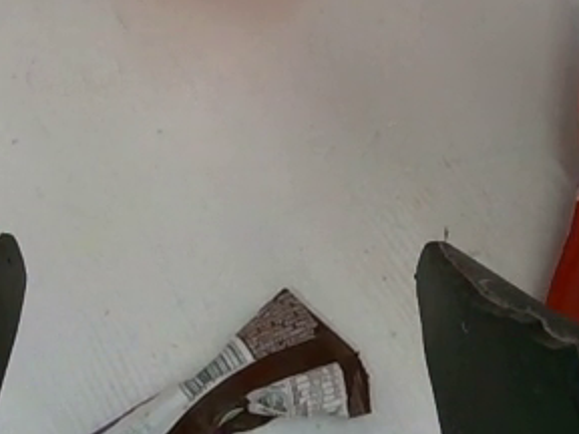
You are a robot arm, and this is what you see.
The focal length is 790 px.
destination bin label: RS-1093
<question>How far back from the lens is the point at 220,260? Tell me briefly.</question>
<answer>It's roughly 35.3 cm from the lens.</answer>
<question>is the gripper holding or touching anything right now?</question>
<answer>no, it doesn't look like the gripper is holding anything.</answer>
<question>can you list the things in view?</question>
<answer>a brown and white wrapper with printing on it, a whitish surface, dark gripper fingers and part of something red.</answer>
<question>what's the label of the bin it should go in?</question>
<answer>RS-1093</answer>
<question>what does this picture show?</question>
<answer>a close-up of a whitish surface with a brown and white wrapper near the bottom, dark gripper fingers at the sides and something red at the right edge.</answer>
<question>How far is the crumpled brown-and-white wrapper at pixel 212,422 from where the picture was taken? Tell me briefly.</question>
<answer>Close to 30.5 cm.</answer>
